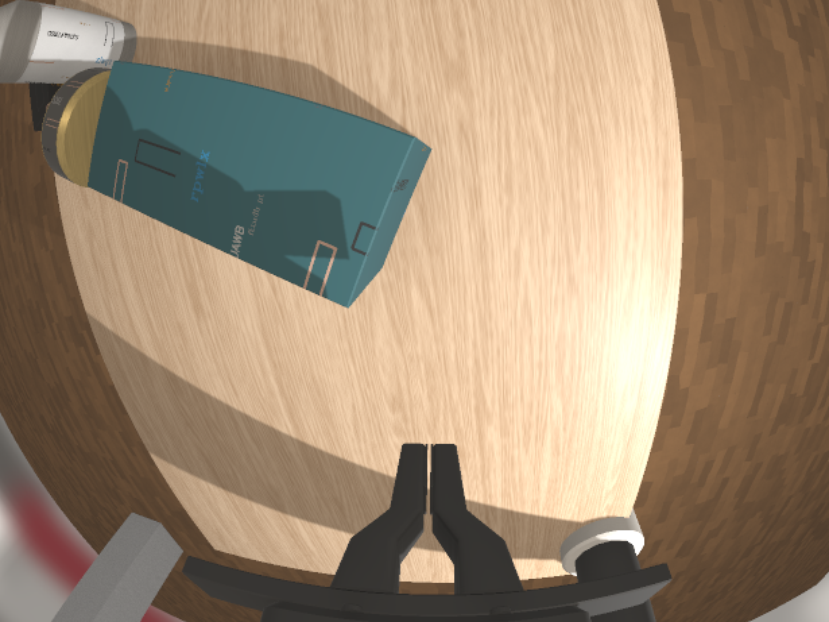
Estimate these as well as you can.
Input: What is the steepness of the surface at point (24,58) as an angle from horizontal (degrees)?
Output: Approx. 90°.
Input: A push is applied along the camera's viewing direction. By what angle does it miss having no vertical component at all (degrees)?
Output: Approx. 68°.
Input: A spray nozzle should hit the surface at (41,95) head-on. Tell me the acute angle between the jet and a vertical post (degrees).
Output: Approx. 2°.
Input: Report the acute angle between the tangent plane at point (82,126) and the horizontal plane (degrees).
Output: Approx. 90°.
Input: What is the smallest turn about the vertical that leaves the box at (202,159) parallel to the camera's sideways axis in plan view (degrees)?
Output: Approx. 22°.
